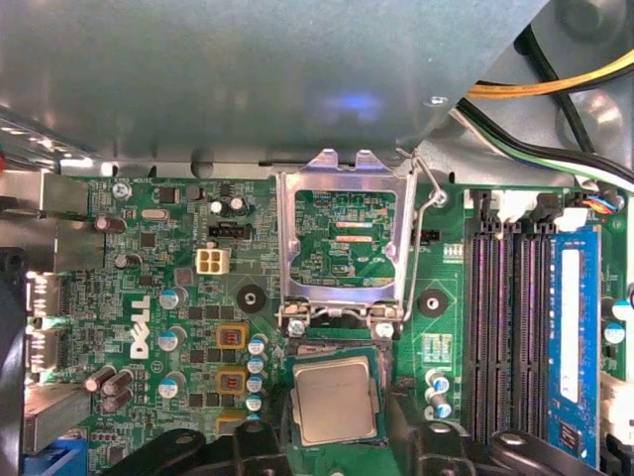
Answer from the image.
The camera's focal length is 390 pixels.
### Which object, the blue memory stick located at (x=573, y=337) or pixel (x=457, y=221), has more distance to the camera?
The more distant is pixel (x=457, y=221).

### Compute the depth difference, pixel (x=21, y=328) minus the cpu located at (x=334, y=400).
Something like -0.04 m.

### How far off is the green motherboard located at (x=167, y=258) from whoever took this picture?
Its depth is about 0.16 m.

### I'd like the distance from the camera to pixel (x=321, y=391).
Close to 0.15 m.

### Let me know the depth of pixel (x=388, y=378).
Approximately 0.16 m.

